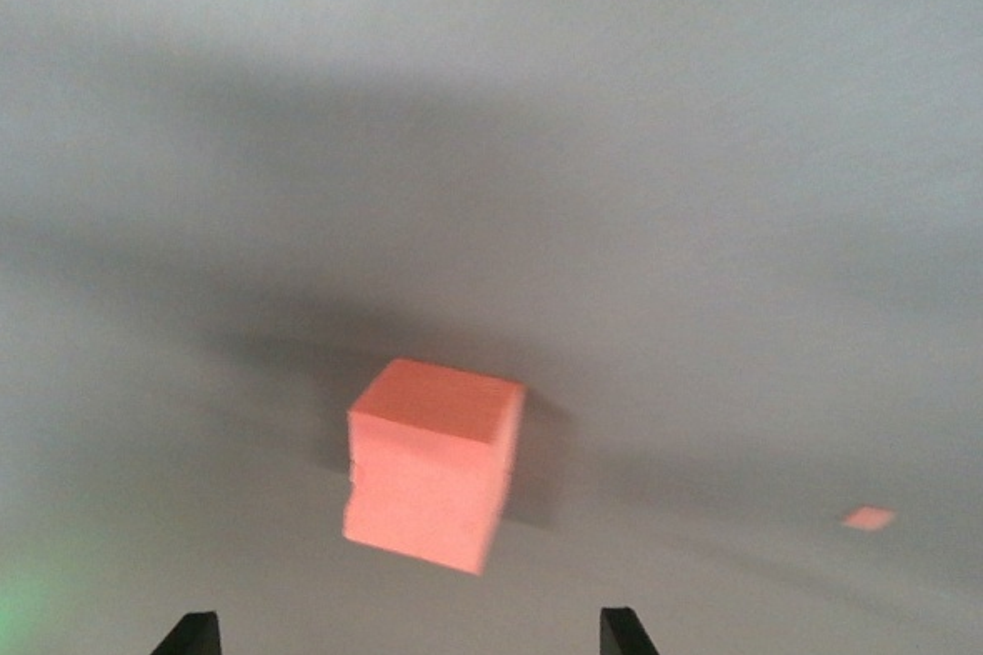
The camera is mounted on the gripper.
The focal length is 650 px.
[request] Is the fingertip distance to the orange block at (x=434, y=430) shorter than 17cm?
[reply] yes
